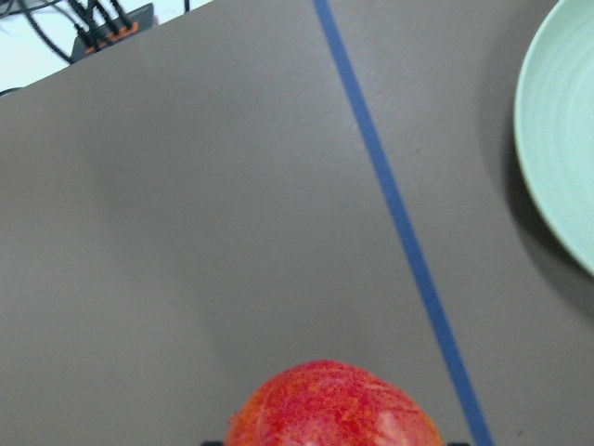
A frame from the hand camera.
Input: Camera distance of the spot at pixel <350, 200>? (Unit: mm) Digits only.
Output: 283
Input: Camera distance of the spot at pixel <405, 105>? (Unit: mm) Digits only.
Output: 288
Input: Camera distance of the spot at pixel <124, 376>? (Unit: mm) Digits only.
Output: 290
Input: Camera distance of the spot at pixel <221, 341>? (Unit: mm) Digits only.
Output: 283
